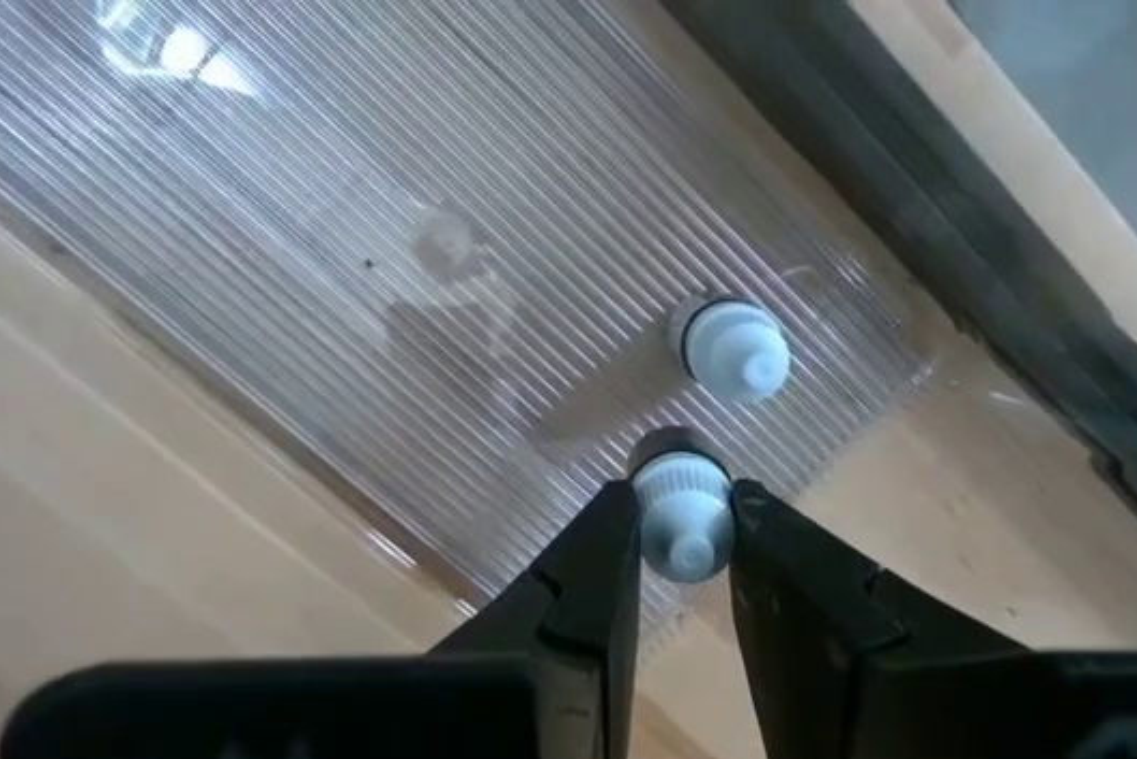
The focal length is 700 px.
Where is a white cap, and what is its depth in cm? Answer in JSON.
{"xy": [680, 482], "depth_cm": 10.1}
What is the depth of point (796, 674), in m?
0.073
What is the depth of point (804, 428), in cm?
16.8
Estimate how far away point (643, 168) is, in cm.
15.4
